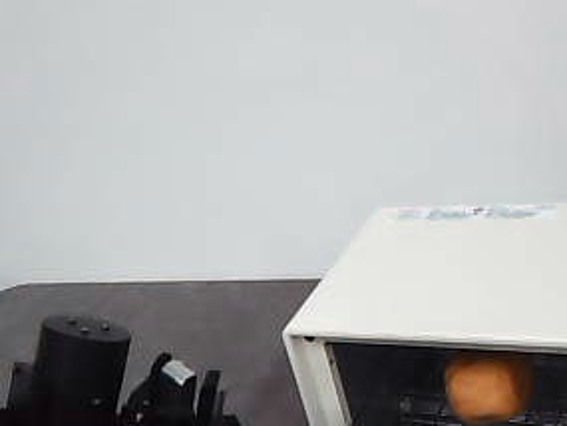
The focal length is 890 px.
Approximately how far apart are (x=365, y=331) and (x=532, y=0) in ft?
1.459

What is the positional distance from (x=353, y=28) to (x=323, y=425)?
472mm

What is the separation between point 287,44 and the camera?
3.409 ft

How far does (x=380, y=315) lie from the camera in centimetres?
66.2

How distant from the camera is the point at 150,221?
1235 millimetres

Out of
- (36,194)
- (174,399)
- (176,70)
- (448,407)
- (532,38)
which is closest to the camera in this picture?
(174,399)

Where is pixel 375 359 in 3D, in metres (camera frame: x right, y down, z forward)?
(0.078, 0.125, 0.756)

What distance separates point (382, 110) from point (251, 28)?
0.577ft

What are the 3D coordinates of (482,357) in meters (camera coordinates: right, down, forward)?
(0.151, 0.110, 0.672)

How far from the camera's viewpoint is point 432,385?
80.6 cm

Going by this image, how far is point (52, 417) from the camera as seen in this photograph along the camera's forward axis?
1.865ft

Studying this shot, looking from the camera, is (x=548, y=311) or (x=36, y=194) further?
(x=36, y=194)

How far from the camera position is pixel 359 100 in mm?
1038

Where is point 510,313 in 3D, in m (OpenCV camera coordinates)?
(0.160, 0.071, 0.624)

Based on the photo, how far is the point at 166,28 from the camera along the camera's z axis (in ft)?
3.567

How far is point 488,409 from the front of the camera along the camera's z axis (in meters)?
0.669

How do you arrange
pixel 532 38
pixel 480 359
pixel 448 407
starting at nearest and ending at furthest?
pixel 480 359, pixel 448 407, pixel 532 38

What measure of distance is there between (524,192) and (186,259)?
1.558ft

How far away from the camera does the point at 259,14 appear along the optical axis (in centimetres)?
103.6

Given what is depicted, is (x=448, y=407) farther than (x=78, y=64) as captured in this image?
No

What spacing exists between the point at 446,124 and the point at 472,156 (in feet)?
0.154

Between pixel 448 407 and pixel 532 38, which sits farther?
pixel 532 38

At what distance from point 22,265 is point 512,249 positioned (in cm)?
87.3
